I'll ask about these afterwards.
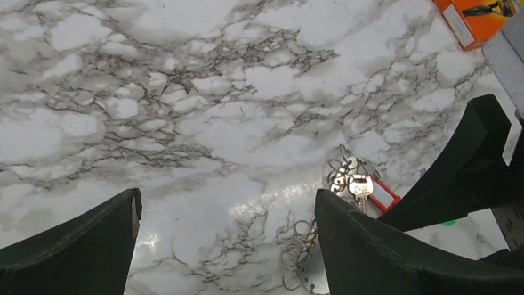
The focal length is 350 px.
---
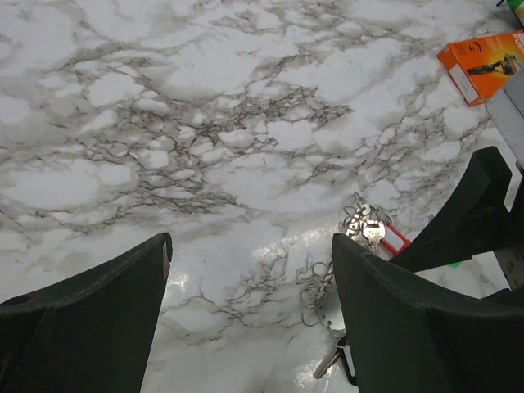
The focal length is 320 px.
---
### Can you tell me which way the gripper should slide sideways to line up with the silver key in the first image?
right

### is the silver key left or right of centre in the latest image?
right

